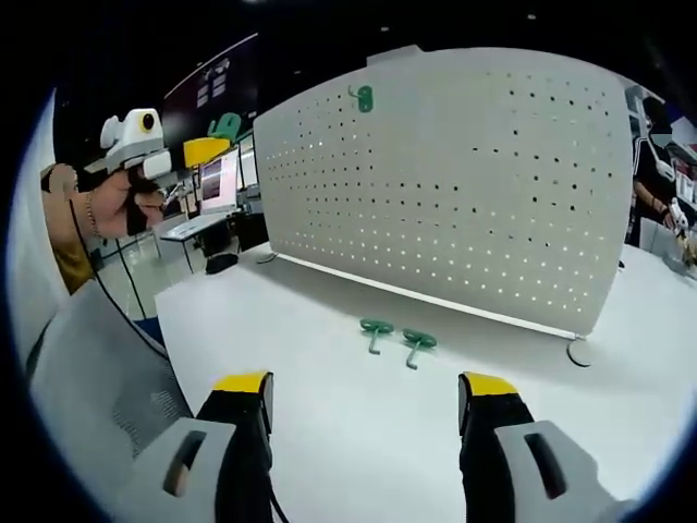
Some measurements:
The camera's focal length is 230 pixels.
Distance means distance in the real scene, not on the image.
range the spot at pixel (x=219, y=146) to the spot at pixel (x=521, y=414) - 0.279 meters
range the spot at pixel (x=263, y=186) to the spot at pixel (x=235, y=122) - 0.373 meters
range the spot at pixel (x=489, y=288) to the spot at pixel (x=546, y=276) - 0.085 meters
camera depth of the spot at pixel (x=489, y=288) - 0.286 meters
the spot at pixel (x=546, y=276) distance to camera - 0.227 meters
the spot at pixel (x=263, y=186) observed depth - 0.515 meters
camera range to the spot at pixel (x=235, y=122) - 0.169 meters
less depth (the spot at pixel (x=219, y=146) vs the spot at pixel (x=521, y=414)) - the spot at pixel (x=521, y=414)
